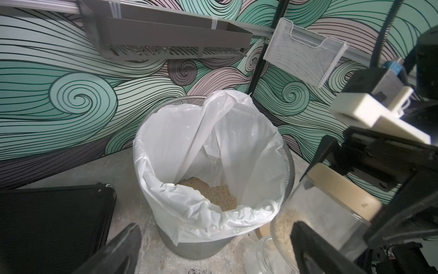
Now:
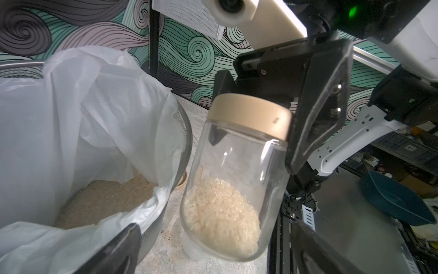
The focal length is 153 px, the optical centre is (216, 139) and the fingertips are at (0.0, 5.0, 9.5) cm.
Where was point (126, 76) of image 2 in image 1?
[248, 112]
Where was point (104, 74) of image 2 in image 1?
[234, 109]
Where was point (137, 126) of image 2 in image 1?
[240, 148]
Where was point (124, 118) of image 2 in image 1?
[233, 140]
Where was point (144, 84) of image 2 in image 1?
[258, 120]
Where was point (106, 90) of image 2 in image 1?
[230, 119]
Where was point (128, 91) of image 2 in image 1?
[244, 123]
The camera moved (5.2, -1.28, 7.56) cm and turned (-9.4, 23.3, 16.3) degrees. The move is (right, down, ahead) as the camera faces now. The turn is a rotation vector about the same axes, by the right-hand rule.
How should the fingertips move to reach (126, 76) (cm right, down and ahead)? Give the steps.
Match in image 1: (248, 112)
Lens distortion: small
Corrected for the turn = (248, 112) rotated by (9.4, -23.3, -16.3) degrees = (172, 85)
Parallax in x = 172 − 126 = 46 px
Pixels from centre = 172 − 216 = -44 px
Depth = (focal length × move right − pixels from centre × move ahead) / parallax = (153 × 5.2 − (-44) × 7.56) / 46 = (795.6 − (-332.64)) / 46 = 1128.24 / 46 = 24.5 cm
Right of the camera ≈ -14.2 cm
Down from the camera ≈ -9.6 cm
From the fingertips = (right, down, depth) − fingertips = (-14.2, -9.6, 24.5) − (0.0, 5.0, 9.5) = (-14.2, -14.6, 15.0) cm
If I closed now, would that point be between the fingertips? no
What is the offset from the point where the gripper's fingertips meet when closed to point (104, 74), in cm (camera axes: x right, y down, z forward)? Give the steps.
Match in image 1: (234, 109)
Lens distortion: small
Corrected for the turn = (234, 109) rotated by (9.4, -23.3, -16.3) degrees = (156, 85)
Parallax in x = 156 − 104 = 52 px
Pixels from centre = 156 − 216 = -60 px
Depth = (focal length × move right − pixels from centre × move ahead) / parallax = (153 × 5.2 − (-60) × 7.56) / 52 = (795.6 − (-453.6)) / 52 = 1249.2 / 52 = 24.0 cm
Right of the camera ≈ -17.6 cm
Down from the camera ≈ -9.6 cm
From the fingertips = (right, down, depth) − fingertips = (-17.6, -9.6, 24.0) − (0.0, 5.0, 9.5) = (-17.6, -14.6, 14.5) cm
If I closed now, would that point be between the fingertips? no
